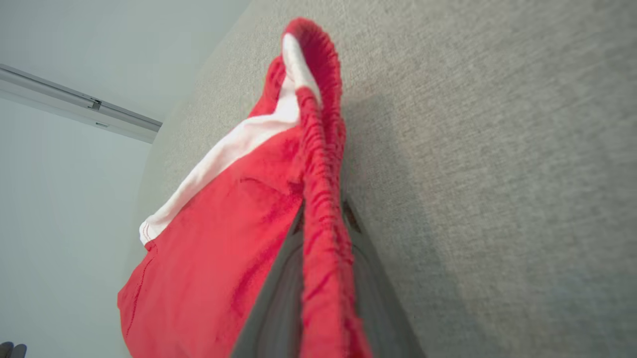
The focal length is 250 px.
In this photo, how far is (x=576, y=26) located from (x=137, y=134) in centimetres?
117.1

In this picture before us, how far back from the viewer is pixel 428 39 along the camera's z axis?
11.1cm

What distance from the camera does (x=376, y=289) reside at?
62mm

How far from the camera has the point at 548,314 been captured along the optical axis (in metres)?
0.070

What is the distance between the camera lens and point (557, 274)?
7.0 centimetres

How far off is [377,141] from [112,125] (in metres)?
1.106

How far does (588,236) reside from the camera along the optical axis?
6.7 cm

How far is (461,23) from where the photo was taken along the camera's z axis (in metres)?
0.102

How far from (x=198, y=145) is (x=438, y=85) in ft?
0.920

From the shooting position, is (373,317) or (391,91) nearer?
(373,317)

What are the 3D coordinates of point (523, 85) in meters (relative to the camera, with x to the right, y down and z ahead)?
(0.072, -0.033, 0.083)

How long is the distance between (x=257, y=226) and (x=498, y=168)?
116 mm

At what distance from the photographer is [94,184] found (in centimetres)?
72.4

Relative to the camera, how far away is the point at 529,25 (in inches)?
3.34

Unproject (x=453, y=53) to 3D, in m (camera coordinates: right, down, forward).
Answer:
(0.058, -0.053, 0.102)

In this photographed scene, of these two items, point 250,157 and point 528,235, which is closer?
point 528,235

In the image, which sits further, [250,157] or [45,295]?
[45,295]

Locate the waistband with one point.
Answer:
(323, 209)
